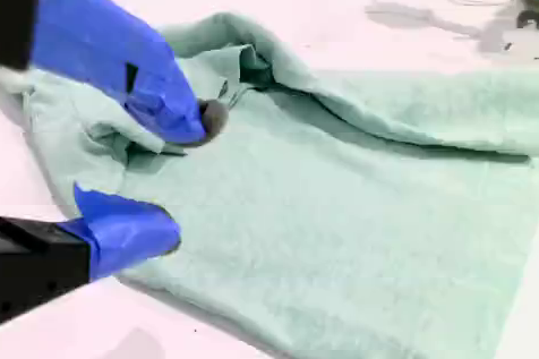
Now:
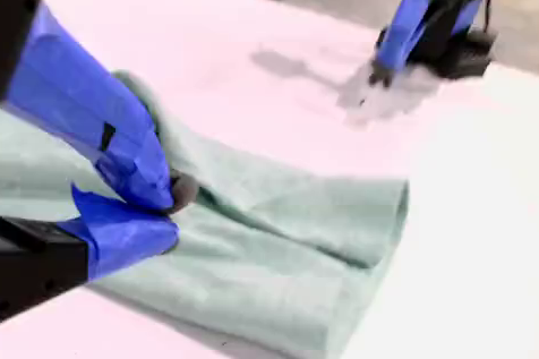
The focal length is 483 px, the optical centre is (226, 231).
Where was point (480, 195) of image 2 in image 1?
out of view
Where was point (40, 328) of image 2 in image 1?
[144, 309]
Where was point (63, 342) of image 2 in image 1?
[169, 325]
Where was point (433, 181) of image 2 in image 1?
out of view
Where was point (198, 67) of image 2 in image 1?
[307, 27]
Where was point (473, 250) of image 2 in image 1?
out of view
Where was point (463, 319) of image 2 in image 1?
out of view
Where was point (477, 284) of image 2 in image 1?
out of view
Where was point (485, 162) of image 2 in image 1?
out of view
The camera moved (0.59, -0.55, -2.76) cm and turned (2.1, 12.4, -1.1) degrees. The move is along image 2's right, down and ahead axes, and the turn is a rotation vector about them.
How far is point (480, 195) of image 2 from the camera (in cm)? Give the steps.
Match in image 1: out of view, so can't triangulate
Depth by eye ~ 34.1 cm
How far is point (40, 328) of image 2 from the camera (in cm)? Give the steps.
Match in image 1: (144, 309)
Lens distortion: too large to triangulate
Depth by eye ~ 18.1 cm
